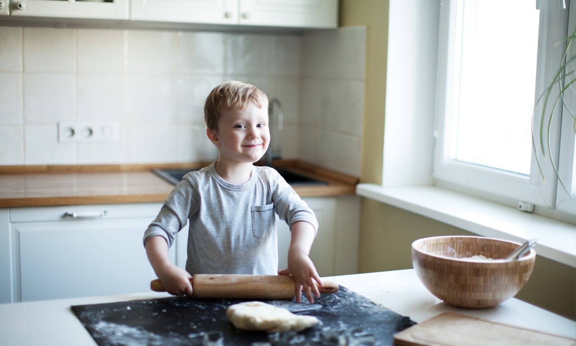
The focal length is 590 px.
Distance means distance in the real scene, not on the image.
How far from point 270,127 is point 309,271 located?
1.66 meters

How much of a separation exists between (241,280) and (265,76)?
1.72m

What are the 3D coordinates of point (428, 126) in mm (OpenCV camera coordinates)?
(521, -172, 2186)

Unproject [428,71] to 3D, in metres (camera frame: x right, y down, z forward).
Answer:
(0.52, -0.37, 2.15)

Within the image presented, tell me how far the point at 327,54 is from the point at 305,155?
1.66ft

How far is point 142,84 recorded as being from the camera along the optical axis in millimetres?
2482

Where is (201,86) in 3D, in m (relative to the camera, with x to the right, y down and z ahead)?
(-0.38, -0.38, 2.57)

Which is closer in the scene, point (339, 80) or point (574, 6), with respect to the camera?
point (574, 6)

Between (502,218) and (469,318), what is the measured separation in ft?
2.23

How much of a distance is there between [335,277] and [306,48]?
1.63 m

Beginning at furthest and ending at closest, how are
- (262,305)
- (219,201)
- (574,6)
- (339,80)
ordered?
(339,80)
(574,6)
(219,201)
(262,305)

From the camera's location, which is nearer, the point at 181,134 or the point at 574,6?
the point at 574,6

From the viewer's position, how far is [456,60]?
2057 millimetres

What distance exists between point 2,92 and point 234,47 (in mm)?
964

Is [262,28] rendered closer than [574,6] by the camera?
No

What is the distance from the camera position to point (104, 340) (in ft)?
3.00

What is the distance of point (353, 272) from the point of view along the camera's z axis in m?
2.35

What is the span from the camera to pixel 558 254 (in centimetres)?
131

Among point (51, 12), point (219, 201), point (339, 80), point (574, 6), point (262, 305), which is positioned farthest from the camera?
point (339, 80)

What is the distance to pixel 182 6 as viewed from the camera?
83.8 inches

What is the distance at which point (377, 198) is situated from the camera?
2068 millimetres

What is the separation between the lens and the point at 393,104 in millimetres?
2115

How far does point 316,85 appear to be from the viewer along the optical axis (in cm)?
260
